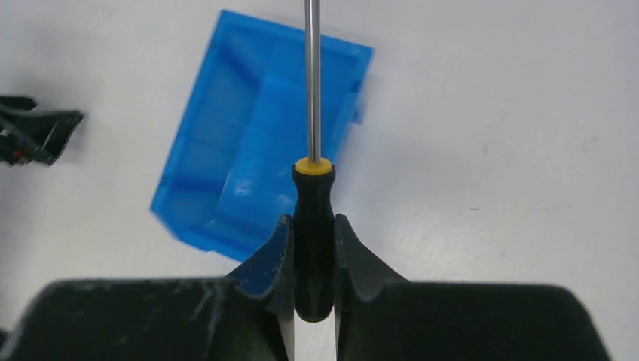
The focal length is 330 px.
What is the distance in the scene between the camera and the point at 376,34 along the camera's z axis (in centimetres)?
38.6

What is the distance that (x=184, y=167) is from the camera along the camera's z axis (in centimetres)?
32.4

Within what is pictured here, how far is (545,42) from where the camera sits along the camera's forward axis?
0.356 metres

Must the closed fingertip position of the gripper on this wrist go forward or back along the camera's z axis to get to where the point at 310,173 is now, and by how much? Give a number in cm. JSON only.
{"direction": "back", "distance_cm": 2.5}

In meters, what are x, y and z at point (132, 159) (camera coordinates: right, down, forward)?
(-0.250, -0.032, 0.432)

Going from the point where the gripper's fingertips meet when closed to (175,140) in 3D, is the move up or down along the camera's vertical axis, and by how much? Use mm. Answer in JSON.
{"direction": "up", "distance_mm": 59}

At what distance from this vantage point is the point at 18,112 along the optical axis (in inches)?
14.49

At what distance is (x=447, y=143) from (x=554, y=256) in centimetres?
16.4

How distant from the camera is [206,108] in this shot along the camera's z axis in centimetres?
32.3

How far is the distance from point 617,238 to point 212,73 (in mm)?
443

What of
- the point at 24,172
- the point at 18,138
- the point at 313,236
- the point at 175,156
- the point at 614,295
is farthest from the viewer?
the point at 24,172

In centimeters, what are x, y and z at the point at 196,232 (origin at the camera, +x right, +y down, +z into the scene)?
(-13.8, 5.4, 36.3)

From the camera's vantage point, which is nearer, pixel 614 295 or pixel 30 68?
pixel 614 295

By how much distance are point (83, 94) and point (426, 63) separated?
0.460 m

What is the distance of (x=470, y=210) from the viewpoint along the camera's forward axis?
0.359 meters

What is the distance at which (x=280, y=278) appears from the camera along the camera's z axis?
0.079 metres

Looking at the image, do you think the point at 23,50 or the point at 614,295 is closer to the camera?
the point at 614,295

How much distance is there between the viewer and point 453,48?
14.64 inches

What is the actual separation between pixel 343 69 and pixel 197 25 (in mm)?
241

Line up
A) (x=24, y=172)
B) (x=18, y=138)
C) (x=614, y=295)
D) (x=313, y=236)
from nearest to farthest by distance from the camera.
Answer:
(x=313, y=236), (x=614, y=295), (x=18, y=138), (x=24, y=172)

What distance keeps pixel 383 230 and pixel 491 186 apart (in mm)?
127

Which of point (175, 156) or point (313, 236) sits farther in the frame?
point (175, 156)

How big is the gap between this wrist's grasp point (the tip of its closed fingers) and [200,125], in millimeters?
223

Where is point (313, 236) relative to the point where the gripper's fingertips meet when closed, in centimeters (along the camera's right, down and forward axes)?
(-0.1, 0.3, -2.4)

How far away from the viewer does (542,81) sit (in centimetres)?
35.4

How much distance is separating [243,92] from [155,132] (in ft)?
0.483

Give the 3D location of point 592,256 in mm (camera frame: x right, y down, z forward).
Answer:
(286, 76, 337)
